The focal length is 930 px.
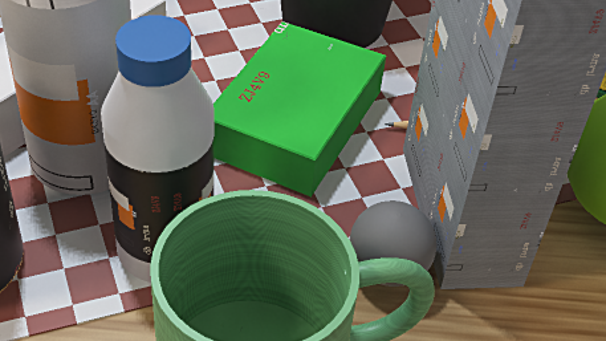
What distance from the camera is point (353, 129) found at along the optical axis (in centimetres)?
51.6

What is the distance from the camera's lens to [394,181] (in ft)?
1.628

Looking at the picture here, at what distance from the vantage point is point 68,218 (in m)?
0.462

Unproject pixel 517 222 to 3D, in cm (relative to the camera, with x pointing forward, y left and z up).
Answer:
(41.8, -9.3, -2.2)

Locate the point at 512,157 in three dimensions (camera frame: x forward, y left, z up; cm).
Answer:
(38.7, -8.4, 0.6)

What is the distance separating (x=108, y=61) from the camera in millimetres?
415

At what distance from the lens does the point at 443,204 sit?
17.20 inches

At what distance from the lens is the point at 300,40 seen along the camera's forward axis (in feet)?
1.735

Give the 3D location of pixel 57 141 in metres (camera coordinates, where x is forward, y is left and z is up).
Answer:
(0.439, 0.119, 0.014)

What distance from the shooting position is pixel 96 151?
1.467 ft

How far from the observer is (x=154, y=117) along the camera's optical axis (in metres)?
0.369

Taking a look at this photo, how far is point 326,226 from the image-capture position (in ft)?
1.227
